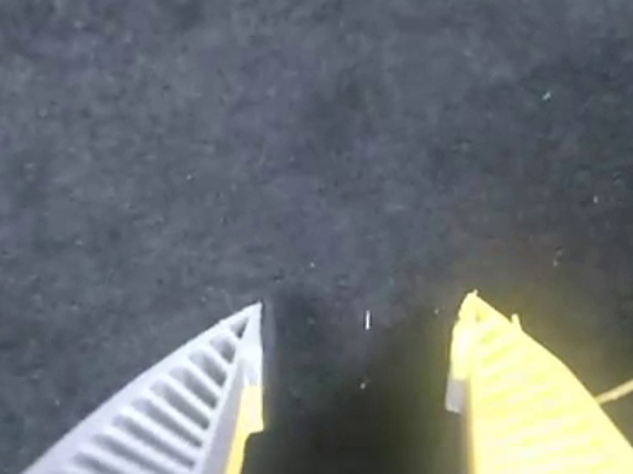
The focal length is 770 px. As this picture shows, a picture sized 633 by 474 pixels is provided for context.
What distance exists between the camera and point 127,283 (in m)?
0.13

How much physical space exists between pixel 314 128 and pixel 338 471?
0.06m

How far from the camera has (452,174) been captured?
126mm

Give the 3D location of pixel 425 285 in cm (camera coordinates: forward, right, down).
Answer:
(13.2, 1.9, 0.8)

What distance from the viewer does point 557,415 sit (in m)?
0.10

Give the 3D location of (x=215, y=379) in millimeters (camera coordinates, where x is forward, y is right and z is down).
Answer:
(108, -14, 20)

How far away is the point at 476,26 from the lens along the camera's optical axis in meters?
0.12

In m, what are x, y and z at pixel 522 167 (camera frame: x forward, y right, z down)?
(0.127, 0.034, -0.011)

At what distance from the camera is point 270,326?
13.1 cm

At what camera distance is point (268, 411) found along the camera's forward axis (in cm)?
13.6

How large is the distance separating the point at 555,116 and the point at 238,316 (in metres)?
0.06

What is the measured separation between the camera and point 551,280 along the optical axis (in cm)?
13.3

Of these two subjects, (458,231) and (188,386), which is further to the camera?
(458,231)

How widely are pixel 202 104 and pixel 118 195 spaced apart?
0.02 metres

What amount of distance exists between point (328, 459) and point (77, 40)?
82mm

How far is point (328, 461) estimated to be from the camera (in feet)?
0.46

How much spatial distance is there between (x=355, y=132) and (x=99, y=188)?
4.1cm

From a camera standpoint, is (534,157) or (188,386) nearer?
(188,386)

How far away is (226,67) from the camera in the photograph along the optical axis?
120 millimetres
